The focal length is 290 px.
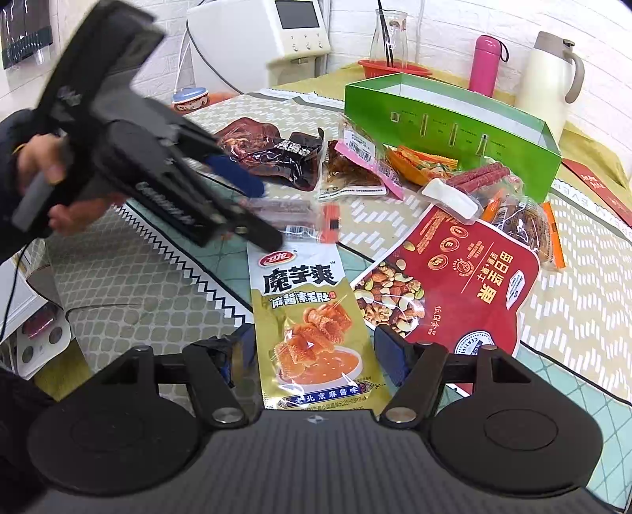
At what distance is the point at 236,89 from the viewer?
799 millimetres

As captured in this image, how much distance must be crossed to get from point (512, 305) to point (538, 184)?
196 millimetres

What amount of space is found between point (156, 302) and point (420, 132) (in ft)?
1.07

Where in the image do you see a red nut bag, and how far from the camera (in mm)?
[466,277], 173 mm

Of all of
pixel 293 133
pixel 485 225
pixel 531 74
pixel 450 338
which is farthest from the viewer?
pixel 531 74

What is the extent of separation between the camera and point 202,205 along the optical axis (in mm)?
147

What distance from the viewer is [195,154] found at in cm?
22.3

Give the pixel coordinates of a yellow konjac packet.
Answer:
[312, 328]

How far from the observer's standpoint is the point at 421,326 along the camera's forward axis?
16.2 cm

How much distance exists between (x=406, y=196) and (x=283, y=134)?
20.1 cm

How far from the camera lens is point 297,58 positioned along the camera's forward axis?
695 millimetres

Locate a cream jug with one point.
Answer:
(549, 79)

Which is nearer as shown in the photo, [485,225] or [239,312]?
[239,312]

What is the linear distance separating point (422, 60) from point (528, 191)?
23.33 inches

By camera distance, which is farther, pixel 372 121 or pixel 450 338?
pixel 372 121

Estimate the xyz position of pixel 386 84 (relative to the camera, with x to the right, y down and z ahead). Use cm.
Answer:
(11.7, -29.0, 42.2)

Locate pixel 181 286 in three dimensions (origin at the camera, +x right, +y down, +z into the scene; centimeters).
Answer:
(-9.4, 2.0, 19.0)

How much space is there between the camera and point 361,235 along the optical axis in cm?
22.8

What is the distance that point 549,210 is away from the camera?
0.21m

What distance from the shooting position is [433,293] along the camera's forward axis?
17.3cm

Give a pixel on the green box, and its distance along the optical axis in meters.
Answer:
[454, 119], 0.280 meters
